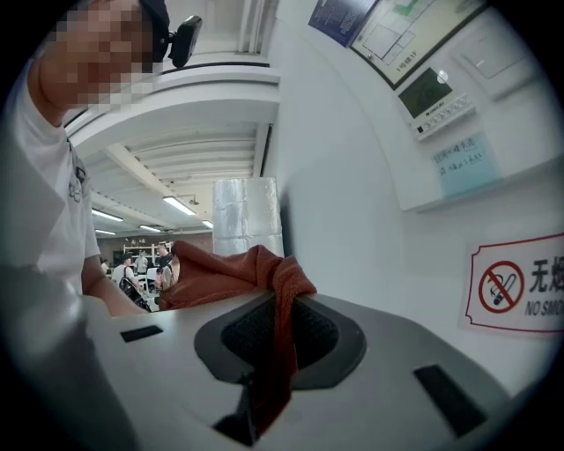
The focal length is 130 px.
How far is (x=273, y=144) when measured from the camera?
111.2 centimetres

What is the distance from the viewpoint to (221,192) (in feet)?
2.231

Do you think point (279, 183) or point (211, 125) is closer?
point (279, 183)

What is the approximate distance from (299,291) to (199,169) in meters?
2.528

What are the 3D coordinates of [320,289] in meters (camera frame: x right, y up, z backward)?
(0.145, -0.248, -0.462)

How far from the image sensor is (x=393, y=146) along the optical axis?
15.1cm

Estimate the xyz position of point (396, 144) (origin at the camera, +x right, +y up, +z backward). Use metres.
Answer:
(0.171, 0.119, -0.145)

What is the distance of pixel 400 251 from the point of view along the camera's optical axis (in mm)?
191

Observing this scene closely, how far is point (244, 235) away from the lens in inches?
25.79

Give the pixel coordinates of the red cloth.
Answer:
(233, 269)

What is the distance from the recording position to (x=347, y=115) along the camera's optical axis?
0.902 ft

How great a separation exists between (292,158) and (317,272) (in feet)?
1.937

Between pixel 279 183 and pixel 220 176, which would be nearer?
pixel 279 183

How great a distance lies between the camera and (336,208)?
0.375 meters

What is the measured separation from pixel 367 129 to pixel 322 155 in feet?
0.658

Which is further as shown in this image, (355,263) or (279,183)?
(279,183)

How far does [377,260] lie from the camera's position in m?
0.240

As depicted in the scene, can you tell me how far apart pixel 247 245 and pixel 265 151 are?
135.4cm
